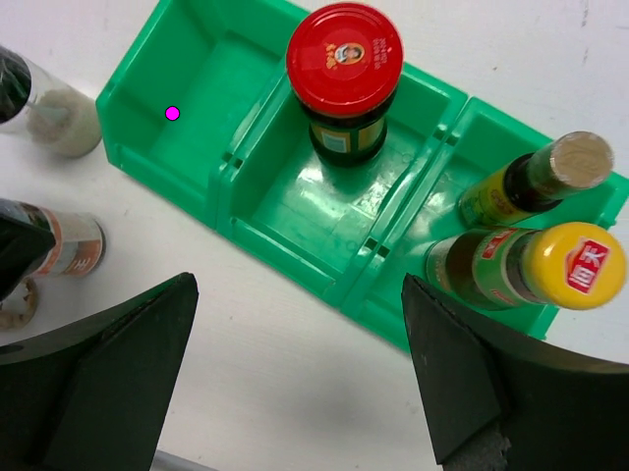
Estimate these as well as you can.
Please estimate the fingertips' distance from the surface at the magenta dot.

Approximately 0.286 m.

